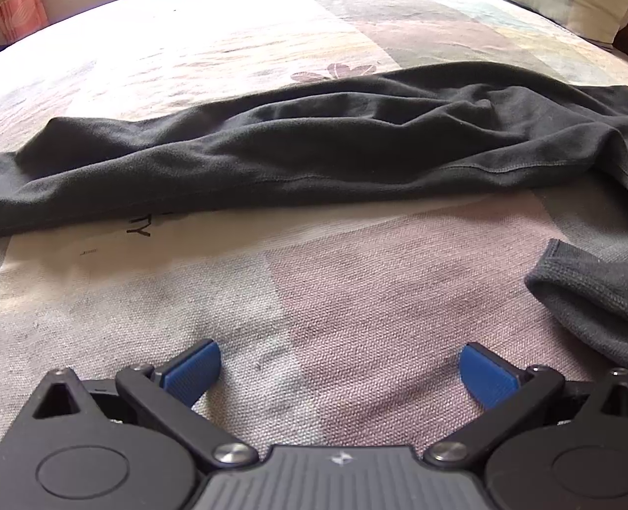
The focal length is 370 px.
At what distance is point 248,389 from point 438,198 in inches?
5.92

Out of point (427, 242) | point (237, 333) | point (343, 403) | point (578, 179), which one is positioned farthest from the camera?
point (578, 179)

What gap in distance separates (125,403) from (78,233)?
0.511 feet

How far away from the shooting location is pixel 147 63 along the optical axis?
0.363 metres

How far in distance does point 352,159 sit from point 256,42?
0.280m

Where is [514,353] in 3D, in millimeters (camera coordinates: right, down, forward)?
(89, 44, 143)

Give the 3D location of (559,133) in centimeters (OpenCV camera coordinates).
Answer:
(16.8, -8.6, 20.5)

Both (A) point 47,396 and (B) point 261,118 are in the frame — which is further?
(B) point 261,118

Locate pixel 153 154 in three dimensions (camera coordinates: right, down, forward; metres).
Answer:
(-0.093, -0.057, 0.193)

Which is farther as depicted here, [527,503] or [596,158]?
[596,158]

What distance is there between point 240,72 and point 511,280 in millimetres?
307

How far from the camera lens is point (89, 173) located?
186 millimetres

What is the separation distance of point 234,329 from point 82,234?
12.2 cm

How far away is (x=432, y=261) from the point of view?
0.178 metres

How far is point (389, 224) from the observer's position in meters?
0.196

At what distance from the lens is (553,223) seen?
19.4cm

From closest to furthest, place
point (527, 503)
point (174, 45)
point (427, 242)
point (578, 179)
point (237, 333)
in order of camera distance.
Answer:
point (527, 503)
point (237, 333)
point (427, 242)
point (578, 179)
point (174, 45)

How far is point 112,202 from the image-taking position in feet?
0.631

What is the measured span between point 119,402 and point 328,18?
52.9 centimetres

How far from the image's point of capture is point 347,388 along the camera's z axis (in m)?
0.140

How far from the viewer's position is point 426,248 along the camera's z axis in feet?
0.605

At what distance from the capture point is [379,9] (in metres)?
0.484
